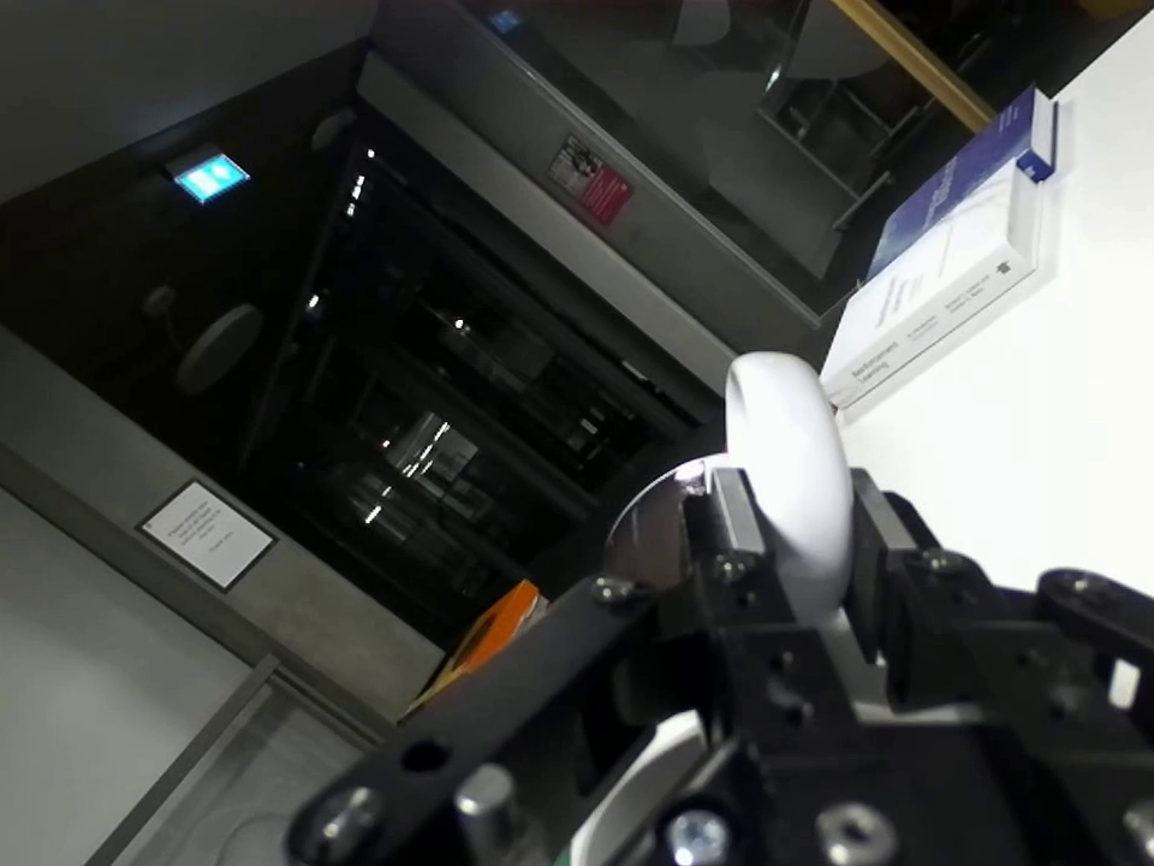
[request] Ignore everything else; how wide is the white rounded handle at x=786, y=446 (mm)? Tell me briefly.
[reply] Approximately 18 millimetres.
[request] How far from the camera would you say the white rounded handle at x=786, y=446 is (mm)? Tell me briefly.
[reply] About 156 millimetres from the camera.
